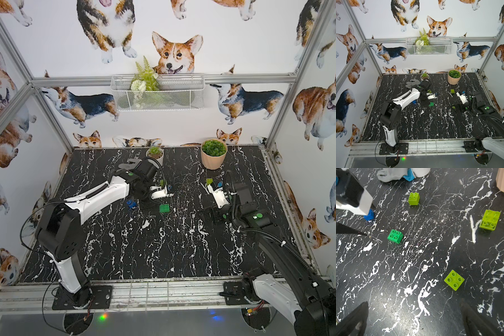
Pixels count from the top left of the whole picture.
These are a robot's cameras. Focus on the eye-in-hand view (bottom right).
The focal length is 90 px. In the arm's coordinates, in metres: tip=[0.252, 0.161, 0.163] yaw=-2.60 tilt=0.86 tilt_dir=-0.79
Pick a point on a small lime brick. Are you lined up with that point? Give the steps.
Small lime brick: pixel (413, 198)
Spot straight below the gripper: (432, 298)
Offset right in the image: about -0.042 m
Offset up in the image: about 0.287 m
Image right, in the arm's axes = (cos(yaw), sin(yaw)) = (cos(-2.60), sin(-2.60)) = (-0.857, -0.516)
Image up, in the arm's axes = (-sin(yaw), cos(yaw)) = (0.516, -0.857)
Move = offset right * image right + offset up * image up = -0.042 * (-0.857, -0.516) + 0.287 * (0.516, -0.857) = (0.184, -0.224) m
Target = tip + move = (0.252, 0.161) + (0.184, -0.224) = (0.436, -0.063) m
Length of the move = sqrt(0.184^2 + (-0.224)^2) = 0.290 m
Lined up (within 0.02 m)? 0.290 >= 0.02, so no
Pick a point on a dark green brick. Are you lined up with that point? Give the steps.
Dark green brick: pixel (395, 236)
Spot straight below the gripper: (432, 298)
Offset right in the image: about -0.103 m
Offset up in the image: about 0.163 m
Image right, in the arm's axes = (cos(yaw), sin(yaw)) = (cos(-2.60), sin(-2.60)) = (-0.857, -0.516)
Image up, in the arm's axes = (-sin(yaw), cos(yaw)) = (0.516, -0.857)
Move = offset right * image right + offset up * image up = -0.103 * (-0.857, -0.516) + 0.163 * (0.516, -0.857) = (0.172, -0.087) m
Target = tip + move = (0.252, 0.161) + (0.172, -0.087) = (0.424, 0.074) m
Length of the move = sqrt(0.172^2 + (-0.087)^2) = 0.193 m
Lined up (within 0.02 m)? 0.193 >= 0.02, so no
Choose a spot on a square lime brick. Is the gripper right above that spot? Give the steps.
Square lime brick: pixel (454, 280)
Spot straight below the gripper: (432, 298)
Offset right in the image: about 0.054 m
Offset up in the image: about 0.037 m
Image right, in the arm's axes = (cos(yaw), sin(yaw)) = (cos(-2.60), sin(-2.60)) = (-0.857, -0.516)
Image up, in the arm's axes = (-sin(yaw), cos(yaw)) = (0.516, -0.857)
Move = offset right * image right + offset up * image up = 0.054 * (-0.857, -0.516) + 0.037 * (0.516, -0.857) = (-0.027, -0.060) m
Target = tip + move = (0.252, 0.161) + (-0.027, -0.060) = (0.225, 0.101) m
Length of the move = sqrt((-0.027)^2 + (-0.060)^2) = 0.066 m
Lined up (within 0.02 m)? 0.066 >= 0.02, so no
